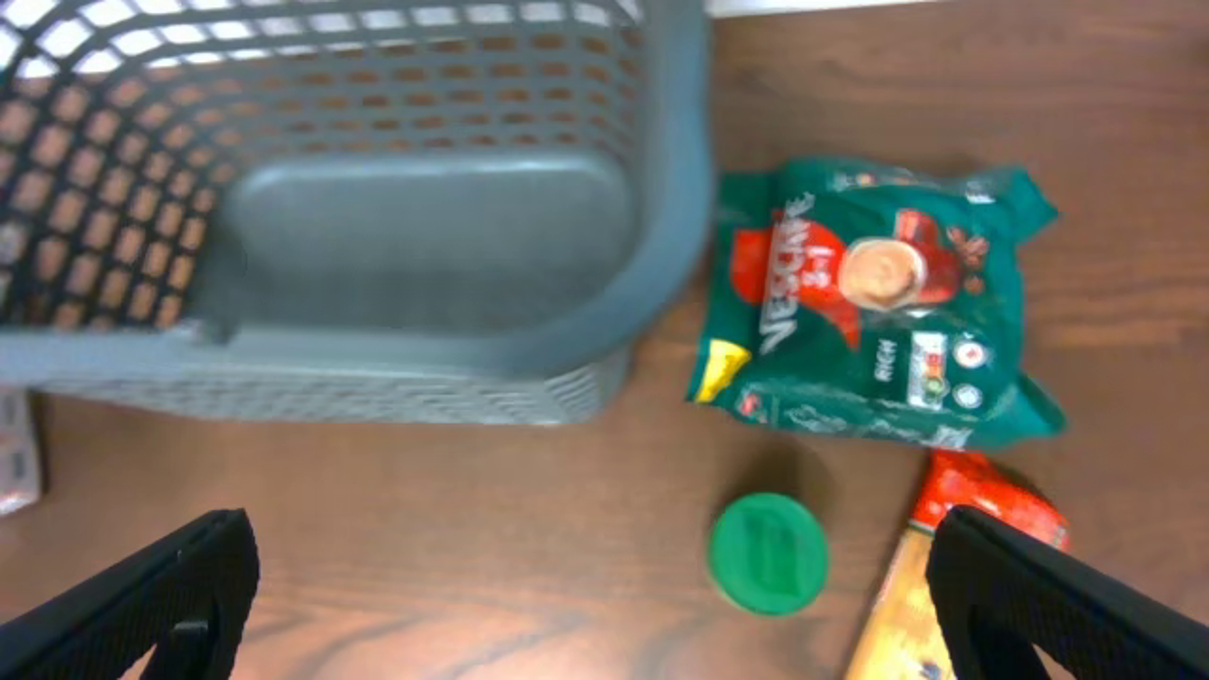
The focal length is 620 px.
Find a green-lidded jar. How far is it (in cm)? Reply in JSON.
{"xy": [766, 541], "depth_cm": 34.5}
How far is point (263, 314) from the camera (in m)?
0.495
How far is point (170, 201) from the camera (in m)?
0.464
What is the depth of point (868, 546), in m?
0.412
